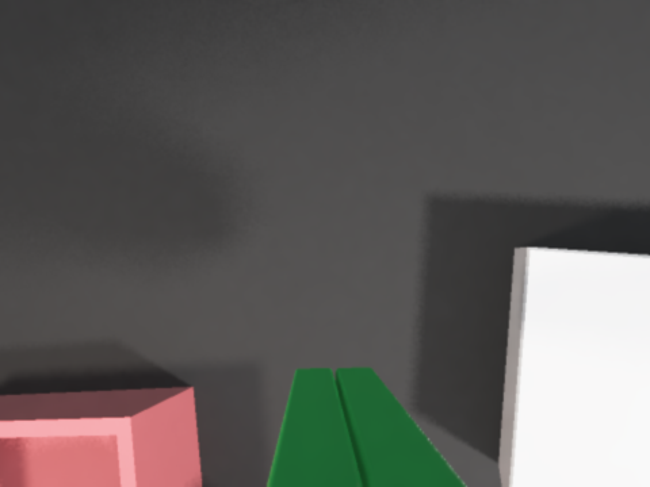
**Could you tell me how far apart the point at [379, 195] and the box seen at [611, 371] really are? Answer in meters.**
0.10

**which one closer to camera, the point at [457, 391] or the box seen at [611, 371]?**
box seen at [611, 371]

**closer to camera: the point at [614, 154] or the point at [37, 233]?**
point at [614, 154]

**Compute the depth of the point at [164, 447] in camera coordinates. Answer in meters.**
0.22

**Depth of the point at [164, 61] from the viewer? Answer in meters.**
0.25

